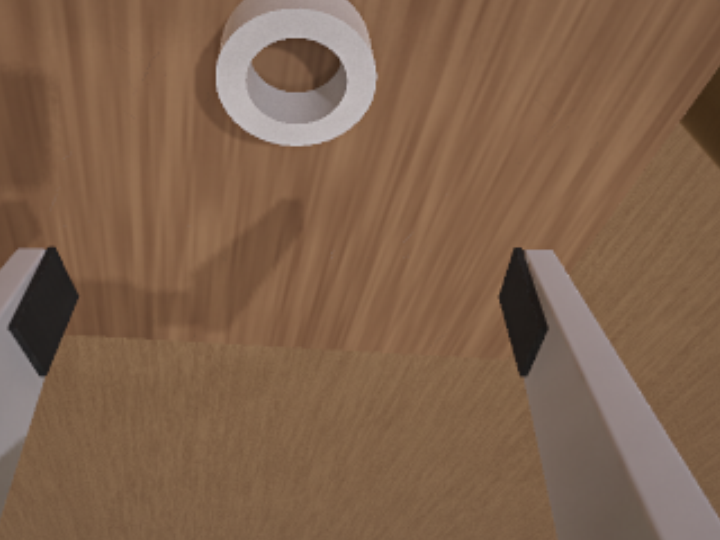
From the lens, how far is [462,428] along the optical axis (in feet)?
8.01

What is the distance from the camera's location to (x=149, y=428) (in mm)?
2228

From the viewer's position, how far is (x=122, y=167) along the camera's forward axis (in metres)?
0.21

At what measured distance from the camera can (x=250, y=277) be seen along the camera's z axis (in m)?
0.27

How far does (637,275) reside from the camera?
1.73 metres
